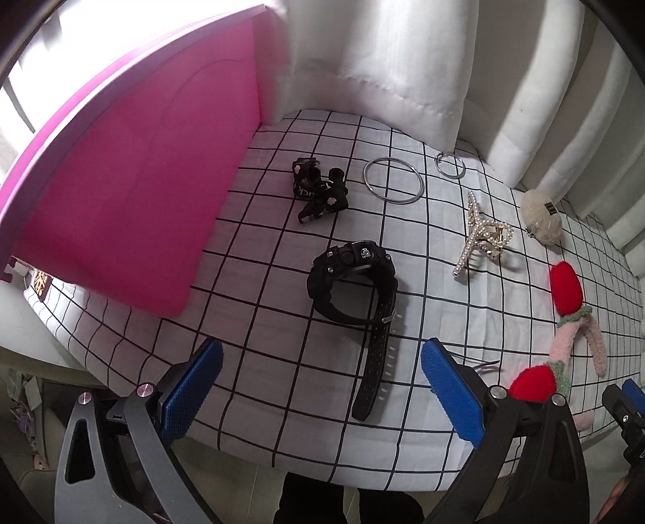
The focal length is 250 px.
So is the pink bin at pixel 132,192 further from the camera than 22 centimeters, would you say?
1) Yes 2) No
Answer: 2
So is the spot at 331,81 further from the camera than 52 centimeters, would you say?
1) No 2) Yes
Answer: 1
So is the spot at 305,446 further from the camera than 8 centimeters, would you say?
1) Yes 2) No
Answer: 1
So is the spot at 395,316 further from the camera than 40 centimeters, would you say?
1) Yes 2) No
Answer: 2
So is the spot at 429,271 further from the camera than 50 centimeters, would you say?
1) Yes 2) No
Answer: 2
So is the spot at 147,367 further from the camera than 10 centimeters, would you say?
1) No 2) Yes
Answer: 2
